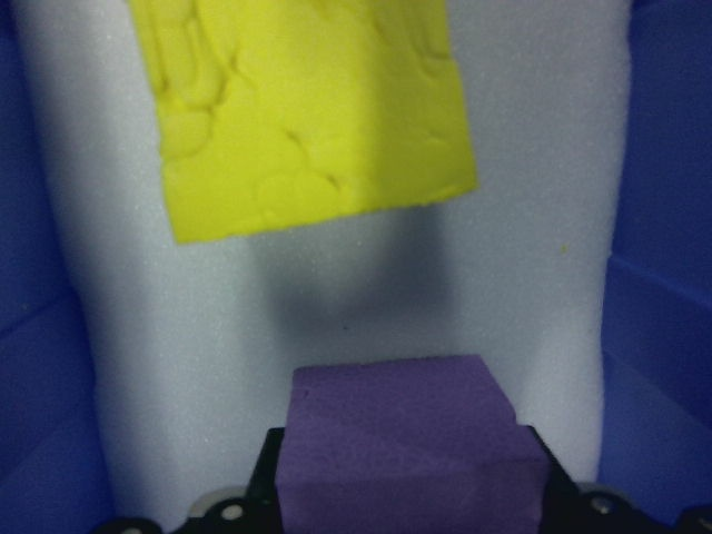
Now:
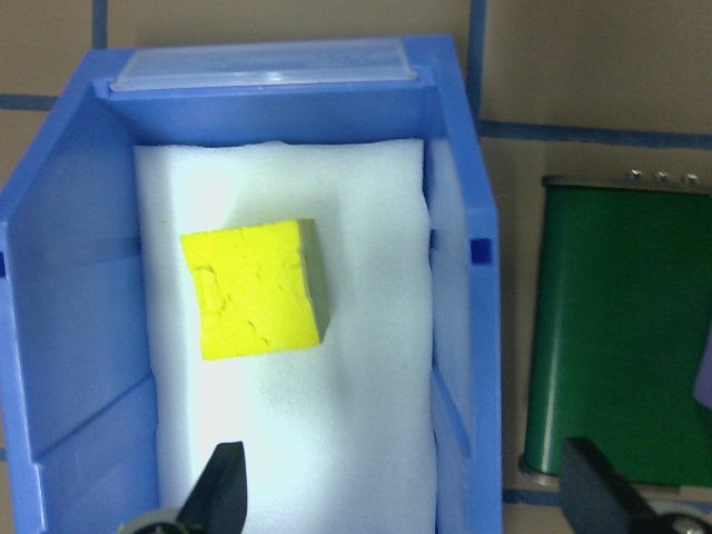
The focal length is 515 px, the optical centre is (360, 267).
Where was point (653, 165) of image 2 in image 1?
out of view
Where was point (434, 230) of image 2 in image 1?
out of view
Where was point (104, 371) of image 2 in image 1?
out of view
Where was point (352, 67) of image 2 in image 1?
out of view
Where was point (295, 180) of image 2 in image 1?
out of view
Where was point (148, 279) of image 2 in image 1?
[36, 91]
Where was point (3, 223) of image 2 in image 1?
out of view
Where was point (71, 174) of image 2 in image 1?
out of view
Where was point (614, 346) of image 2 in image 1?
out of view
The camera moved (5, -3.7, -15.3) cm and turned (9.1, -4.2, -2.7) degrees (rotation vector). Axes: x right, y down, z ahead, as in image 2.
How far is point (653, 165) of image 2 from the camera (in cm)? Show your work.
Match in image 1: out of view, so can't triangulate
Depth by eye: about 32.6 cm
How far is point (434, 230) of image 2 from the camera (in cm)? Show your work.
Match in image 1: out of view, so can't triangulate
Depth by eye: about 28.4 cm
